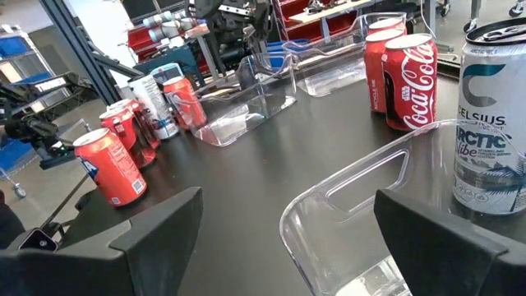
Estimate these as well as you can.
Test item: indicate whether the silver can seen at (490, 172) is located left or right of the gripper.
I'm going with right.
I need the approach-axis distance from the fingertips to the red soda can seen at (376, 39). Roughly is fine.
13 in ahead.
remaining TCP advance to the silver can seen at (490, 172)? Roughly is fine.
I'd say 4 in.
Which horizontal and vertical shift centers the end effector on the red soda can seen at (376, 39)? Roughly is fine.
Correction is 6 in right and 3 in up.
